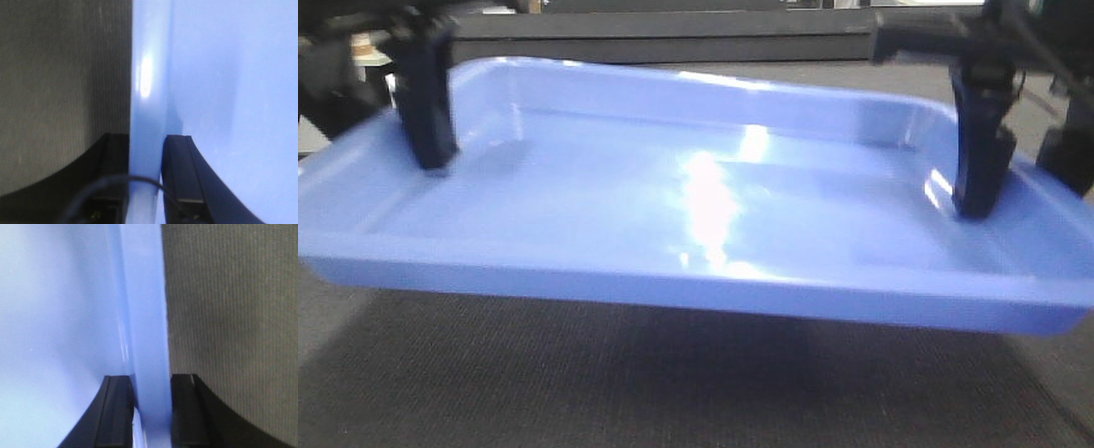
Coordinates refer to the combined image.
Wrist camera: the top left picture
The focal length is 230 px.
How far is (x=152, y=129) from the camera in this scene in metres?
0.09

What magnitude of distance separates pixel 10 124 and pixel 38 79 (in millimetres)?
41

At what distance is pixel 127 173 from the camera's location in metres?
0.09

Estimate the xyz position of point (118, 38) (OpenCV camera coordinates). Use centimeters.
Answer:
(-1.6, -4.2, 15.0)

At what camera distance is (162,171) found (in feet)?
0.31

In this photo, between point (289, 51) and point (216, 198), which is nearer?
point (216, 198)

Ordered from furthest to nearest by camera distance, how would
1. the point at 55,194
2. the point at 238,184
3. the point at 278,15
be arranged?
the point at 238,184, the point at 278,15, the point at 55,194

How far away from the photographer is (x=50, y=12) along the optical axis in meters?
0.15

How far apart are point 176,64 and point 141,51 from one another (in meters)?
0.05

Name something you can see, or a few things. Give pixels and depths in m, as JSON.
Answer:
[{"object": "tray", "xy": [232, 93], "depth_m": 0.141}]

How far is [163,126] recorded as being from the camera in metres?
0.09

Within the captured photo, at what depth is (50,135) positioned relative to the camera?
172 millimetres

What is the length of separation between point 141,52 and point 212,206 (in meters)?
0.06

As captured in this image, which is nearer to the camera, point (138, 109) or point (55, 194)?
point (55, 194)

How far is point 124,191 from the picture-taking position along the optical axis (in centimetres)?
7.4

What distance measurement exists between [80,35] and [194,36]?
7.4 cm

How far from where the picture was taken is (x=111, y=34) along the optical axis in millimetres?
150

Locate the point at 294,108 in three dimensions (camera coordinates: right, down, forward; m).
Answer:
(0.094, 0.004, 0.144)
